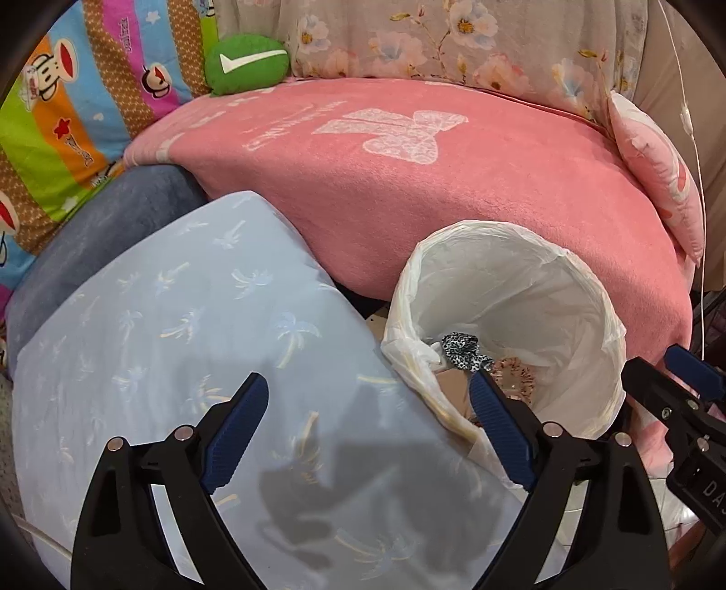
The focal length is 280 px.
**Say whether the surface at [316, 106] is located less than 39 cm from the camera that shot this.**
no

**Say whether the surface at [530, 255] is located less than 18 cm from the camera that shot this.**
no

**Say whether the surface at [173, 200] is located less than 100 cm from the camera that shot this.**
yes

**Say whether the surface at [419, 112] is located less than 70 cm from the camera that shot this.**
yes

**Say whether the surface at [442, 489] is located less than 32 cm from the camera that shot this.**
yes

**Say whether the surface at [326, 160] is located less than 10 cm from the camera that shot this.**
no

